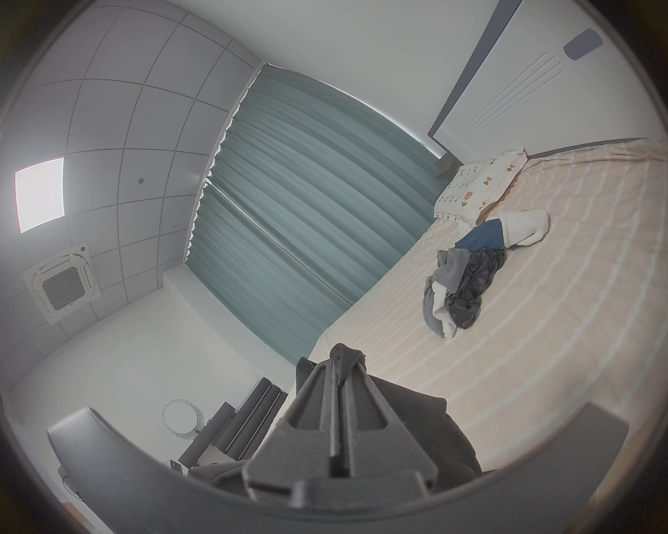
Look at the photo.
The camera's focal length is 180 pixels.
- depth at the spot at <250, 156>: 177.8 centimeters
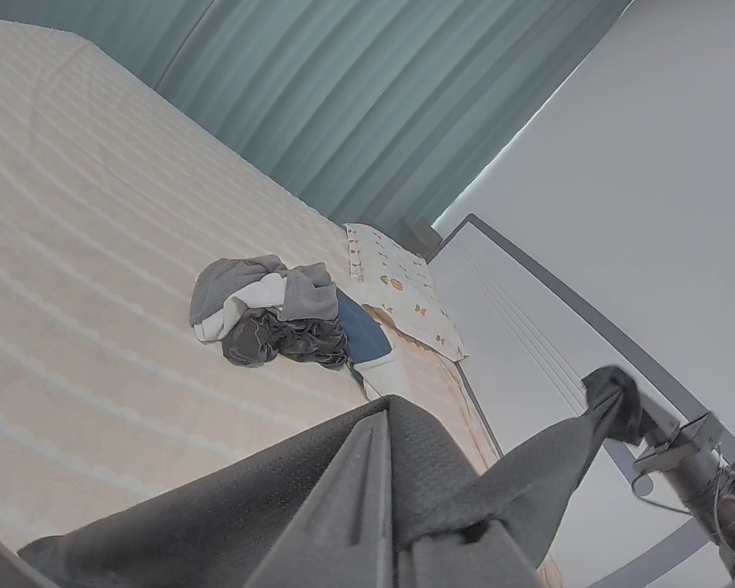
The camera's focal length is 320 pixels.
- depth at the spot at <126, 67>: 120.2 centimeters
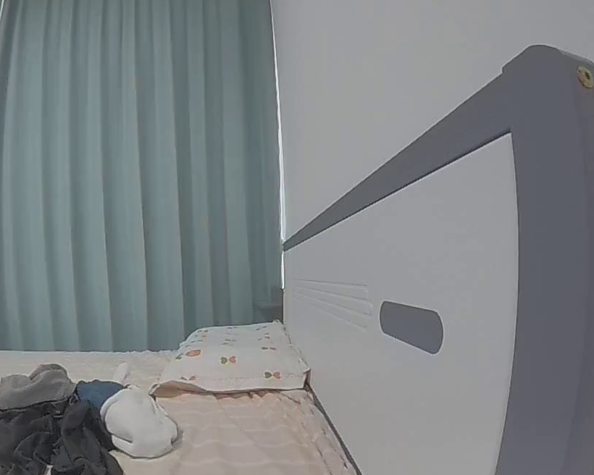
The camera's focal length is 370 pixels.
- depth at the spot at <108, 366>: 122.0 centimeters
